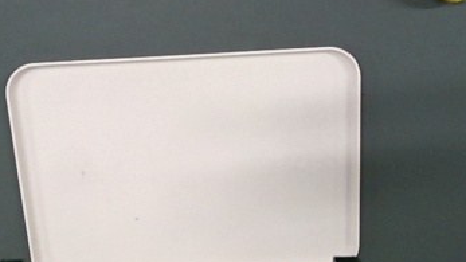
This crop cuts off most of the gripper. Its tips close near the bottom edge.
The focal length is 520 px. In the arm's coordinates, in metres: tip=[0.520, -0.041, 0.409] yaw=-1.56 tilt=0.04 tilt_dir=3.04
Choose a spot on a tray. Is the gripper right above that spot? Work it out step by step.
Tray: at (191, 167)
Going straight down, the gripper lands at: (202, 67)
Gap right in the image ≈ -0.014 m
Gap up in the image ≈ -0.112 m
Image right, in the arm's axes = (cos(yaw), sin(yaw)) = (cos(-1.56), sin(-1.56)) = (0.011, -1.000)
Image up, in the arm's axes = (-sin(yaw), cos(yaw)) = (1.000, 0.011)
Move = gap right × image right + gap up × image up = -0.014 × (0.011, -1.000) + (-0.112) × (1.000, 0.011) = (-0.112, 0.013) m
Target = tip + move = (0.520, -0.041) + (-0.112, 0.013) = (0.408, -0.028) m
Distance to move = √((-0.112)² + 0.013²) = 0.113 m
Lined up (within 0.02 m)? 0.113 ≥ 0.02, so no
